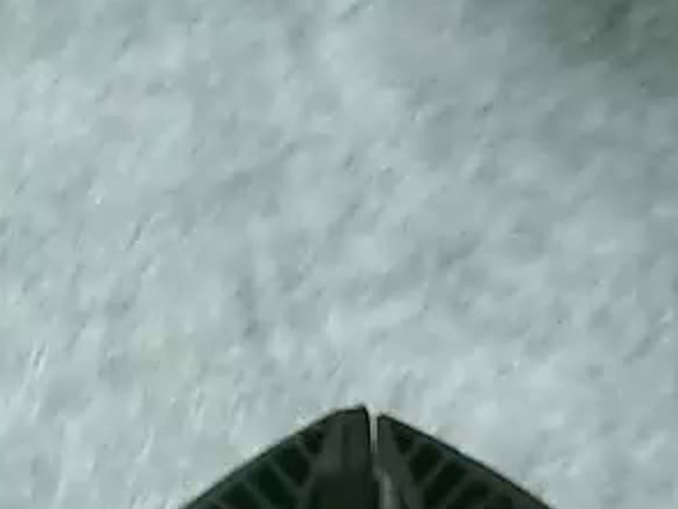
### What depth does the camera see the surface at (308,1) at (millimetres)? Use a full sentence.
The depth of the surface at (308,1) is 206mm.

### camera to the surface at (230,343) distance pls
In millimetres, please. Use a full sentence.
Looking through the camera, the surface at (230,343) is about 222mm away.

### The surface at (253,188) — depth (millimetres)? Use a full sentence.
The surface at (253,188) is at a depth of 215mm.

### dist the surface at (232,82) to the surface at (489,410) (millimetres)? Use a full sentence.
The actual distance between the surface at (232,82) and the surface at (489,410) is close to 85mm.

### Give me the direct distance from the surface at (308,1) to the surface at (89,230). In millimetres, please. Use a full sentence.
The surface at (308,1) and the surface at (89,230) are 66mm apart.

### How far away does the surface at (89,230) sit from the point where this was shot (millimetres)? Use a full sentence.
From where the picture was taken, the surface at (89,230) is about 224mm away.

